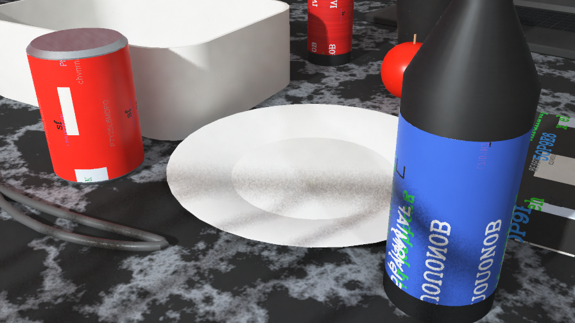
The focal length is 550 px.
Operator: If I'm looking through this camera, how far away is the can seen at x=87, y=104?
Options: 40.7 centimetres | 9.6 centimetres | 19.7 centimetres | 4.6 centimetres
Robot: 40.7 centimetres
Operator: If I'm looking through this camera, how far away is the plate seen at x=291, y=174?
Options: 95.7 centimetres | 44.7 centimetres
Robot: 44.7 centimetres
Operator: If I'm looking through this camera, how far away is point x=180, y=263?
Options: 6.7 centimetres | 20.3 centimetres | 11.7 centimetres | 35.4 centimetres
Robot: 35.4 centimetres
Operator: If I'm looking through this camera, how far away is point x=156, y=21?
Options: 36.7 centimetres | 74.6 centimetres
Robot: 74.6 centimetres
Operator: If I'm looking through this camera, how far away is point x=500, y=225?
Options: 27.9 centimetres | 19.0 centimetres
Robot: 27.9 centimetres
